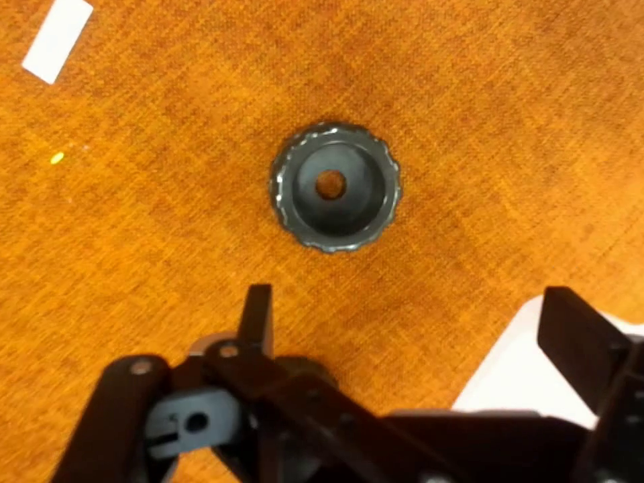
In the real scene, the small white strip @ x=56, y=39 and the black disc @ x=284, y=190 are separated by 11.7 cm, point to point.
The distance from the camera to the point at x=52, y=403 is 25.2 cm.
Along the camera's viewing axis, the black disc @ x=284, y=190 is 23.2 cm out.
From the viewpoint of this photo, the point at x=276, y=402 is 9.0 cm away.
Looking through the camera, the point at x=606, y=34 is about 25.2 cm away.
